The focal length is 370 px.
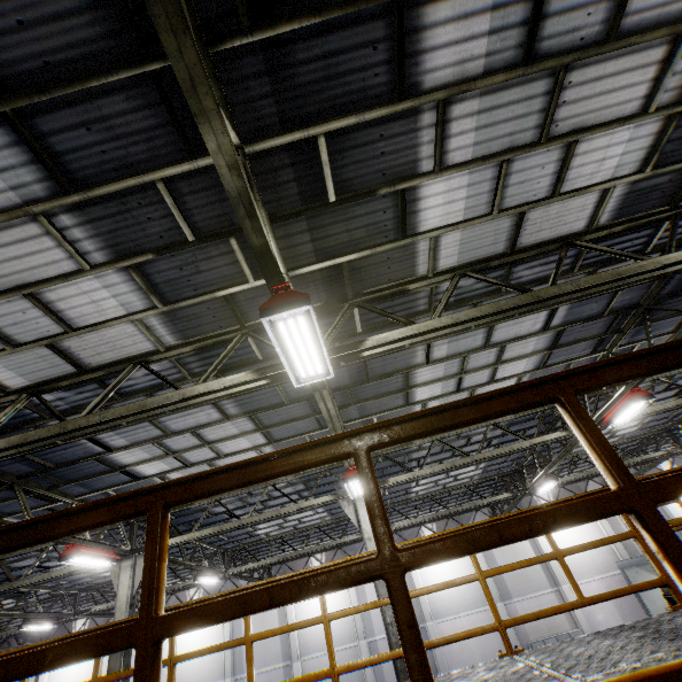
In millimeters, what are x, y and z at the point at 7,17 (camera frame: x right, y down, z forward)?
(-2723, -2635, 2896)

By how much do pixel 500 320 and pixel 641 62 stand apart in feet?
14.8

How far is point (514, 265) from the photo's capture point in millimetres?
6729

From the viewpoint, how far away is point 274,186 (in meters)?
4.52

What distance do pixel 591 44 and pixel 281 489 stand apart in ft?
44.7

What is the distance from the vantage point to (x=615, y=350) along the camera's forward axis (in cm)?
1053

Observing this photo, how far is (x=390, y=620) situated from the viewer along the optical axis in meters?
9.61

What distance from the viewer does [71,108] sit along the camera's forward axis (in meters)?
3.45

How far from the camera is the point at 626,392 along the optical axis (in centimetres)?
1000

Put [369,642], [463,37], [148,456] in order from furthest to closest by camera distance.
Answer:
1. [369,642]
2. [148,456]
3. [463,37]

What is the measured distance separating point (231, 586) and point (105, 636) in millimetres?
27738

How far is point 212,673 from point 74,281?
26512mm

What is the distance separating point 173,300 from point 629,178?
7151mm

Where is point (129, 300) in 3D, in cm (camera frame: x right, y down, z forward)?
(-314, -60, 533)

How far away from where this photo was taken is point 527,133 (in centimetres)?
478

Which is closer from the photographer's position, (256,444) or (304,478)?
(256,444)

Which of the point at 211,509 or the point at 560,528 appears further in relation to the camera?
the point at 211,509

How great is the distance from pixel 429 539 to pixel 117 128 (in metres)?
6.05

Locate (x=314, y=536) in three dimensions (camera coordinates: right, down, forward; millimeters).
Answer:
(-1557, 10983, 20660)

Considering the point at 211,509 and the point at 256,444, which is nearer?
the point at 256,444

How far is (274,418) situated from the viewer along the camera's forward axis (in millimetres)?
9115

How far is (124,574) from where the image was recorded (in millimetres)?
11102

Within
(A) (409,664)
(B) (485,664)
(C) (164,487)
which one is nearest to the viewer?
(A) (409,664)
